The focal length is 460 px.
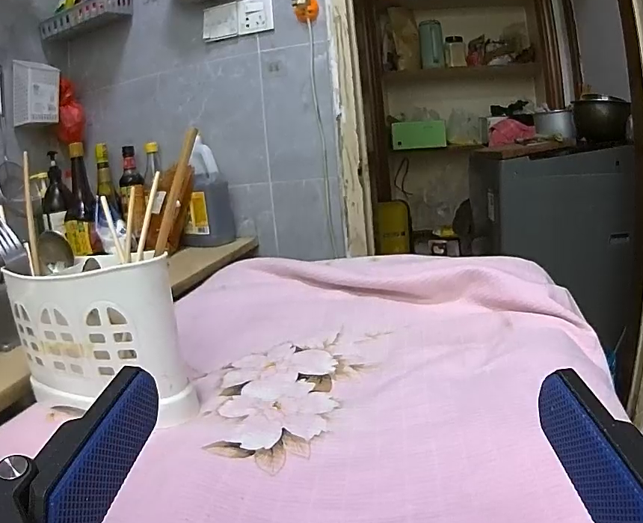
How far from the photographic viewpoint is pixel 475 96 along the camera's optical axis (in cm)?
206.6

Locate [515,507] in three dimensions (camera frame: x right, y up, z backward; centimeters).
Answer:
(10.2, -13.4, -20.6)

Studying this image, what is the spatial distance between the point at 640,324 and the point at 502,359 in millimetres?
883

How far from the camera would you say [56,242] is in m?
0.37

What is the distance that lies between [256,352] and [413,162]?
1904 millimetres

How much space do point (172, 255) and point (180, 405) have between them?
0.66 meters

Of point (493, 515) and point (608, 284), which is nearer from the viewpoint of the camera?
point (493, 515)

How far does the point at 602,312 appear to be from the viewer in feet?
4.13

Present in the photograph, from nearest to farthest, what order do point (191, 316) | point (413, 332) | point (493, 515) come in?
point (493, 515)
point (413, 332)
point (191, 316)

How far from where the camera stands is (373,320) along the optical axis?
1.619 ft

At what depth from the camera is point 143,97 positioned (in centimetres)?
103.5

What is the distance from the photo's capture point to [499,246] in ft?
4.27

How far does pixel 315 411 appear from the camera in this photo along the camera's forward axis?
0.34m

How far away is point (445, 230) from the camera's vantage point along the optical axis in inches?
82.78

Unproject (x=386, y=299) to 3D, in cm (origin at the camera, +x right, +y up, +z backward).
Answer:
(7.7, -4.6, -54.6)

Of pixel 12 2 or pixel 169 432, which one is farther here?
pixel 12 2

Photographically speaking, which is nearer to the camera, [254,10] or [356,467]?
[356,467]

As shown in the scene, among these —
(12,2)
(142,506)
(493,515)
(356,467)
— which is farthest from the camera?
(12,2)

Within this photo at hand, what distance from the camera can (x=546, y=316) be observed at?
42.7 centimetres

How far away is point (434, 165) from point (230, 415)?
2022mm

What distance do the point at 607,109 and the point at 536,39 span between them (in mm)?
955

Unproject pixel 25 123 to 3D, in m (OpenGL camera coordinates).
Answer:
(-0.710, 0.316, -0.894)

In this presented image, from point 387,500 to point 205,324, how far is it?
34.8 centimetres
